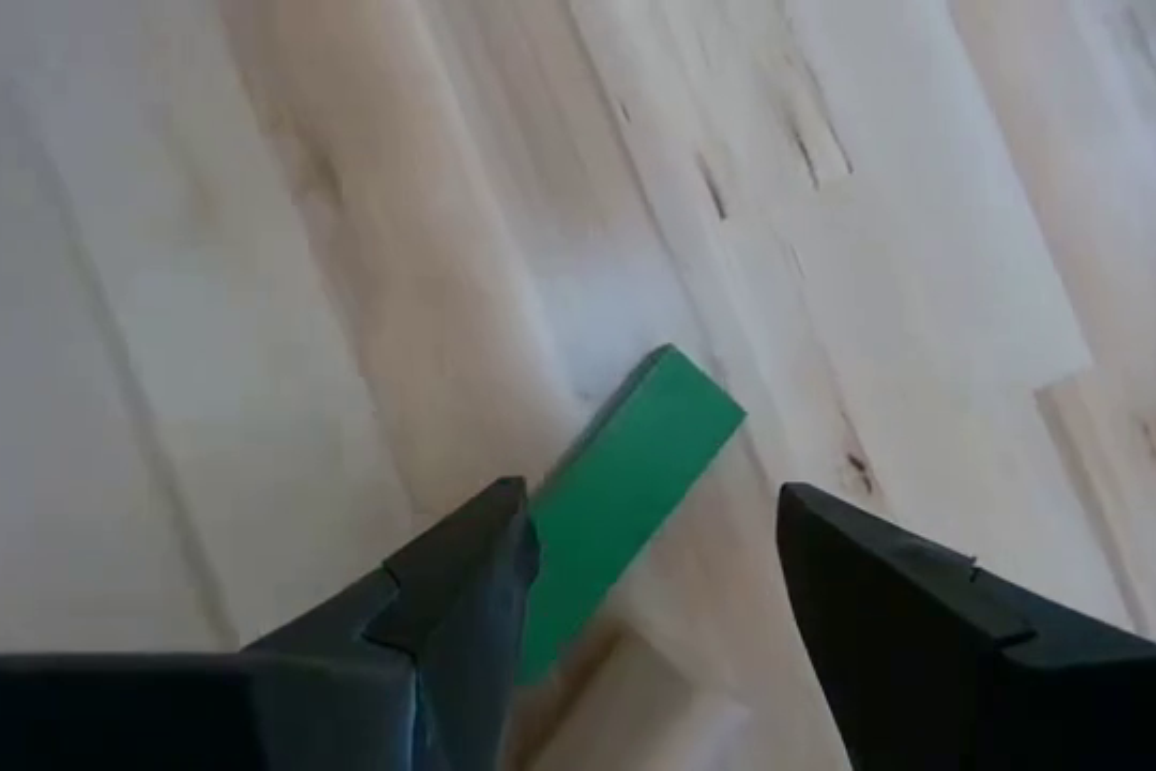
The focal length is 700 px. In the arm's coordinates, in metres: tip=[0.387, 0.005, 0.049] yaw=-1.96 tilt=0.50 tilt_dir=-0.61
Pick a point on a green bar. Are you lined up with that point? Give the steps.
Green bar: at (621, 500)
Going straight down, the gripper lands at: (627, 498)
Error right in the image ≈ -0.002 m
Error up in the image ≈ 0.000 m
Image right, in the arm's axes = (cos(yaw), sin(yaw)) = (cos(-1.96), sin(-1.96)) = (-0.379, -0.925)
Image up, in the arm's axes = (-sin(yaw), cos(yaw)) = (0.925, -0.379)
Move = error right · image right + error up · image up = -0.002 · (-0.379, -0.925) + 0.000 · (0.925, -0.379) = (0.001, 0.002) m
New position = tip + move = (0.387, 0.005) + (0.001, 0.002) = (0.388, 0.007) m
Distance to move = √(0.001² + 0.002²) = 0.002 m
Lined up (within 0.02 m)? 0.002 < 0.02, so yes
